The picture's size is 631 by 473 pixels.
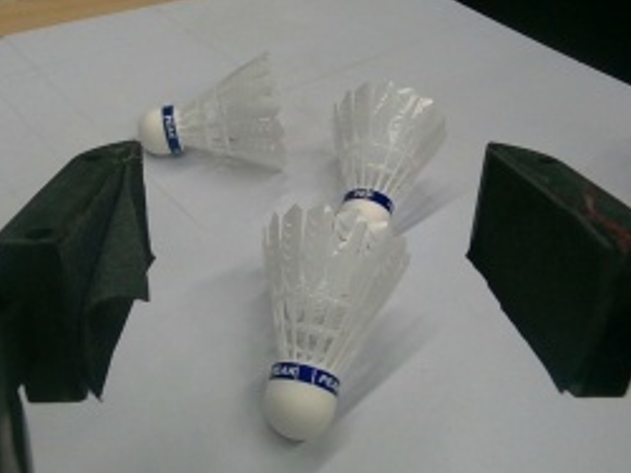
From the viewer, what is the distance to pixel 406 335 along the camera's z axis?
24.5 cm

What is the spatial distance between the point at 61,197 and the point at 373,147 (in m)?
0.207

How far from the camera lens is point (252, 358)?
0.222 meters

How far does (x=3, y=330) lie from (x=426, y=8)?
21.05 inches

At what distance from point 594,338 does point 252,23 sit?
16.02 inches

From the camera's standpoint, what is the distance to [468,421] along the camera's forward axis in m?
0.221

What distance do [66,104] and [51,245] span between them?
28.1 centimetres

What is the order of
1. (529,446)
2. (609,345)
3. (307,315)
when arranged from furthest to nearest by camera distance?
(529,446), (307,315), (609,345)

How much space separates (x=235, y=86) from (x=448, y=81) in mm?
213

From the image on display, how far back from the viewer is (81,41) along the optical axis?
1.208 ft

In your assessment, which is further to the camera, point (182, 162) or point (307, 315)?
point (182, 162)

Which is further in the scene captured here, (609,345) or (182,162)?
(182,162)

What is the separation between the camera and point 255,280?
0.821 ft

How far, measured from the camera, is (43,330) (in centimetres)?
7.6

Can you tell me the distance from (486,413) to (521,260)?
147 mm

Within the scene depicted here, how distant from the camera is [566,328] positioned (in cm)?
8.8

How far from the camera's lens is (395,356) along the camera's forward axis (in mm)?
237

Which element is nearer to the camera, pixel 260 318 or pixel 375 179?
pixel 260 318

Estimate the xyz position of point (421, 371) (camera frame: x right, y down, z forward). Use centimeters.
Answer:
(4.4, 5.6, 23.4)

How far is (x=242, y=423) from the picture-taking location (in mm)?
201

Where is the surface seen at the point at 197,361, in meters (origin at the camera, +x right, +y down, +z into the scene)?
(-0.047, 0.049, 0.216)

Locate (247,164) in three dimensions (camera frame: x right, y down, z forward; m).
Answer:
(-0.039, -0.041, 0.308)

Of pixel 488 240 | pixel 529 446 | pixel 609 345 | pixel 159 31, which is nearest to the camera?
pixel 609 345
